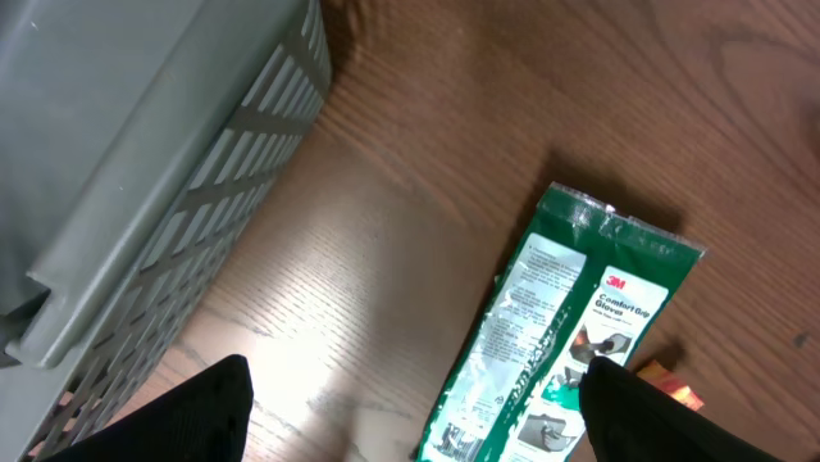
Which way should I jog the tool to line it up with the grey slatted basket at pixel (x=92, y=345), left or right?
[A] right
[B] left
[B]
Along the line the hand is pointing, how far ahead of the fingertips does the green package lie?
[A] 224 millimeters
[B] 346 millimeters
[A]
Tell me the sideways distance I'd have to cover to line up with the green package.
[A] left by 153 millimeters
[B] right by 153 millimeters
[B]
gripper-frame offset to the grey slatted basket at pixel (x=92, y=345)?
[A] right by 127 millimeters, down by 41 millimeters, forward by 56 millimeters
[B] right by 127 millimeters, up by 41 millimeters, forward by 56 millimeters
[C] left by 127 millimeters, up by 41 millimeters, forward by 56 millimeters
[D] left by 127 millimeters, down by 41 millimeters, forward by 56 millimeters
[D]
